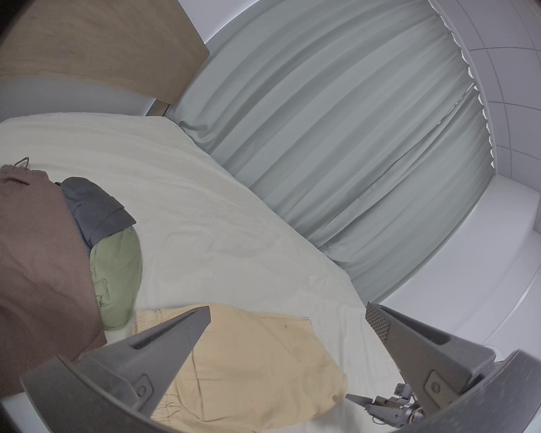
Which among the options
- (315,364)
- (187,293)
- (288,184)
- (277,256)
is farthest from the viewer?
(288,184)

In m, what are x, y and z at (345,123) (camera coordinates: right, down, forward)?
(0.483, -0.623, 0.966)

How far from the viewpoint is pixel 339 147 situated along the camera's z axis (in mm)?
1050

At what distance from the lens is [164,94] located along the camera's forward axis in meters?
0.712

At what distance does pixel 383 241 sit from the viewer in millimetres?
1342

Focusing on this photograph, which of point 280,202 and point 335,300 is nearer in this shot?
point 335,300

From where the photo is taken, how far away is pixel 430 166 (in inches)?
41.12

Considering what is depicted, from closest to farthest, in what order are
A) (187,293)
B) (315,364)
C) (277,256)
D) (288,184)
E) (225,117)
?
(187,293) → (315,364) → (277,256) → (225,117) → (288,184)

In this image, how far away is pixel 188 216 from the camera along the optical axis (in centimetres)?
44.2

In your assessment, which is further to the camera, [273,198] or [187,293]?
[273,198]

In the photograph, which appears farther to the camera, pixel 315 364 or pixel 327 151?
pixel 327 151

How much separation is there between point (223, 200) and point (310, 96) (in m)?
0.821

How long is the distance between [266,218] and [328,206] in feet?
1.849

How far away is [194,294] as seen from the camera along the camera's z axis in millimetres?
285

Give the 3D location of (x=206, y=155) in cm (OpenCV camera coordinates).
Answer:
(-38.6, -36.7, 95.2)

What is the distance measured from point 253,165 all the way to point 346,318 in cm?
103.5

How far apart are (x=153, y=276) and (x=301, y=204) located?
3.517 feet

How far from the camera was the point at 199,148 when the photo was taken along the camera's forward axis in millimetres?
949

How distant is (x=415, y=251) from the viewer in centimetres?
141.9

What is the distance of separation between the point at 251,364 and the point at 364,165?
1293 millimetres

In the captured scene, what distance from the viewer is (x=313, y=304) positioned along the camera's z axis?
58.2cm

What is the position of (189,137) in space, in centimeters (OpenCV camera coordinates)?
(-50.0, -48.4, 92.6)

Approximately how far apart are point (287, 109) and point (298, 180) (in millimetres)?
469
